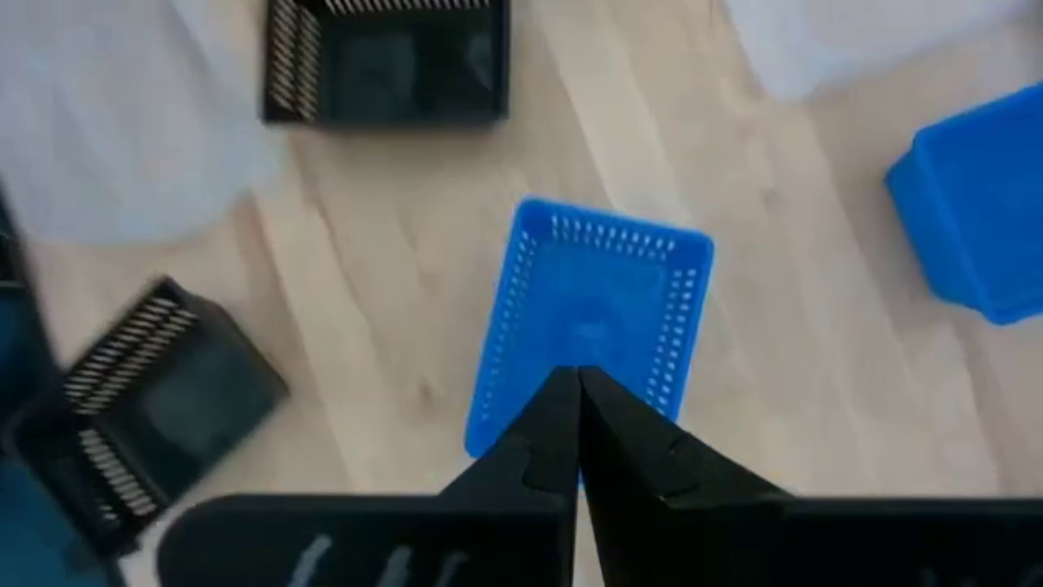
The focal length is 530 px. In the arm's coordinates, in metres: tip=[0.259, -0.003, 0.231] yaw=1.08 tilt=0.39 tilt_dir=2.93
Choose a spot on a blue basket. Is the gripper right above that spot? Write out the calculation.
Blue basket: pixel (607, 274)
Spot straight below the gripper: (579, 330)
Gap right in the picture ≈ 0.018 m
Gap up in the picture ≈ 0.037 m
Picture right, in the arm's axes = (cos(yaw), sin(yaw)) = (cos(1.08), sin(1.08)) = (0.471, 0.882)
Picture up, in the arm's axes = (-sin(yaw), cos(yaw)) = (-0.882, 0.471)
Move = gap right × picture right + gap up × picture up = 0.018 × (0.471, 0.882) + 0.037 × (-0.882, 0.471) = (-0.024, 0.033) m
Goal = tip + move = (0.259, -0.003) + (-0.024, 0.033) = (0.235, 0.030) m
Length of the move = √((-0.024)² + 0.033²) = 0.041 m
Lined up (within 0.02 m)? 0.041 ≥ 0.02, so no
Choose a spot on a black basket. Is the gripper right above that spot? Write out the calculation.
Black basket: pixel (171, 388)
Spot straight below the gripper: (579, 330)
Gap right in the picture ≈ -0.288 m
Gap up in the picture ≈ -0.045 m
Picture right, in the arm's axes = (cos(yaw), sin(yaw)) = (cos(1.08), sin(1.08)) = (0.471, 0.882)
Picture up, in the arm's axes = (-sin(yaw), cos(yaw)) = (-0.882, 0.471)
Move = gap right × picture right + gap up × picture up = -0.288 × (0.471, 0.882) + (-0.045) × (-0.882, 0.471) = (-0.096, -0.275) m
Goal = tip + move = (0.259, -0.003) + (-0.096, -0.275) = (0.163, -0.278) m
Length of the move = √((-0.096)² + (-0.275)²) = 0.291 m
Lined up (within 0.02 m)? 0.291 ≥ 0.02, so no
